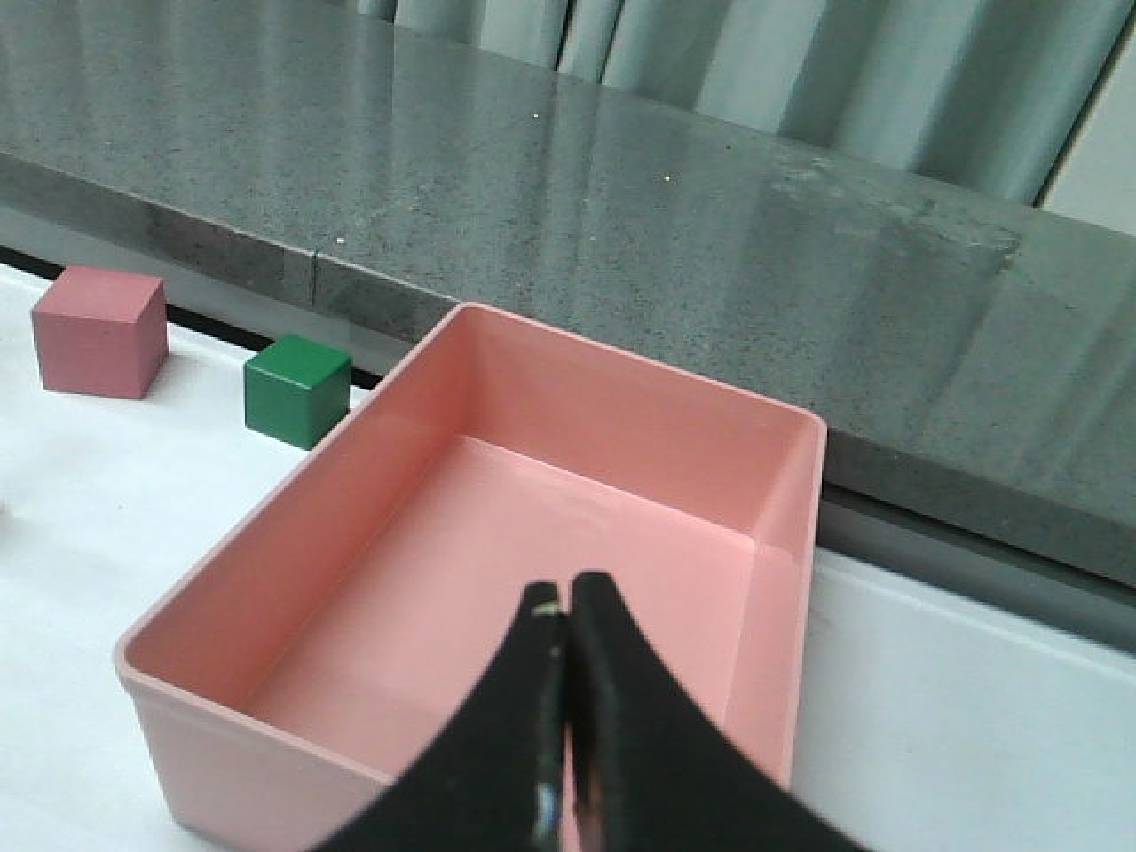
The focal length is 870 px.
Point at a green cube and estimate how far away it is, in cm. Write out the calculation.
Location: (297, 382)
Endpoints: (278, 438), (310, 342)
Size in the image = sqrt((310 - 278)**2 + (438 - 342)**2) = 101 px
Real size ~ 6.6 cm
Distance from the camera = focal length * real size / size in the image = 870 * 6.6 / 101 = 56.9 cm
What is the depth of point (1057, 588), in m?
0.552
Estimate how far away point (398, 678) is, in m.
0.428
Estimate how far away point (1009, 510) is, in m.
0.528
